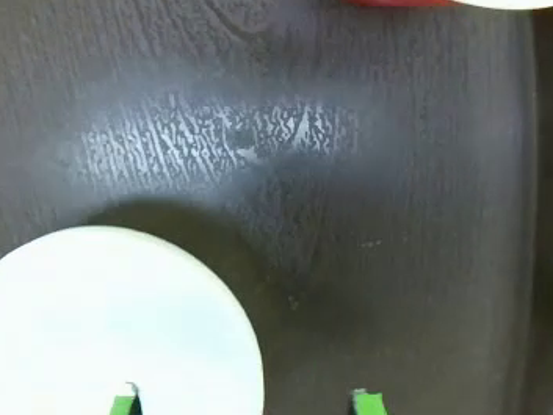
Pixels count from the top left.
Operator: Determine whether the point at (155, 196) is located at a distance greater than 47 centimeters from the camera.
Options: No | Yes
Robot: No
Operator: Find the depth of the point at (395, 90).
Options: 14 centimeters | 22 centimeters
Robot: 22 centimeters
Operator: From where this photo was taken, how far away is the point at (212, 298)?
Options: 18 centimeters | 58 centimeters | 32 centimeters
Robot: 18 centimeters
